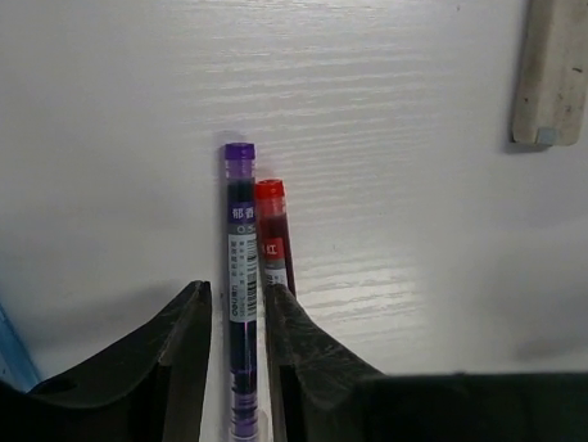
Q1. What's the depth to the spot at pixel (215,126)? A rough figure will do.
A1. About 16 centimeters from the camera.

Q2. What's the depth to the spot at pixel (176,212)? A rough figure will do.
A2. About 16 centimeters from the camera.

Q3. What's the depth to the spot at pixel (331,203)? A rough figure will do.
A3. About 17 centimeters from the camera.

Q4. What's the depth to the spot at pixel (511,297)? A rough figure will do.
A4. About 21 centimeters from the camera.

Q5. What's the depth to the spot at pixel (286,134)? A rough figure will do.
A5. About 16 centimeters from the camera.

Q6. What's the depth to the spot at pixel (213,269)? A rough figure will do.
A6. About 17 centimeters from the camera.

